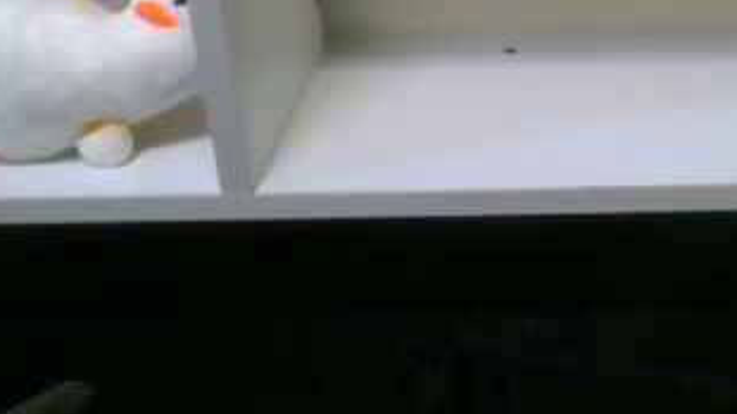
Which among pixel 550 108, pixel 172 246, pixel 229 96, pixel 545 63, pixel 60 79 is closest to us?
pixel 229 96

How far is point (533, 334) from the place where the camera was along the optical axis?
1.216 ft

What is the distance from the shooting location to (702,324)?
0.360 m

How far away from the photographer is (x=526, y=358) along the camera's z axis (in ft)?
1.171

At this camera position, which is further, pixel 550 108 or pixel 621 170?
pixel 550 108

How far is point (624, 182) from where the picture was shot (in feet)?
0.996

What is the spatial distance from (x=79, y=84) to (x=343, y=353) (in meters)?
0.164

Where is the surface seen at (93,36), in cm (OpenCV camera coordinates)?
(-11.0, -7.0, 33.2)

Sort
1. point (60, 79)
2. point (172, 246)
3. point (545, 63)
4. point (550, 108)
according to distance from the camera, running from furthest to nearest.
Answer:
point (172, 246) > point (545, 63) > point (550, 108) > point (60, 79)

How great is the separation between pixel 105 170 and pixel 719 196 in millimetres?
258

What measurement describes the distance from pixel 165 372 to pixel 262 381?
1.89 inches

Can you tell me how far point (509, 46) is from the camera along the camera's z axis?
444 millimetres

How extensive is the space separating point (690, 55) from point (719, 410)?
0.197 metres

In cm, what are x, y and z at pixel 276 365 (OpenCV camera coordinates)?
(-4.0, 7.3, 37.4)

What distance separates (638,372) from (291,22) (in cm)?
23.3

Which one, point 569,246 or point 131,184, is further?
point 569,246

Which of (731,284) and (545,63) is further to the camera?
(545,63)

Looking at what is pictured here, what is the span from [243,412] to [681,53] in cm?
29.3

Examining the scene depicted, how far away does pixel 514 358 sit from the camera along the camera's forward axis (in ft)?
1.175

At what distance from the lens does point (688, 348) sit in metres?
0.348

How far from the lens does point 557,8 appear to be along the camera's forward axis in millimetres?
450

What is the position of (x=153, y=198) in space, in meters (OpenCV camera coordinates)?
(-0.085, -0.004, 0.331)

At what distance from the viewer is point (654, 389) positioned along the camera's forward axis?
1.086 feet
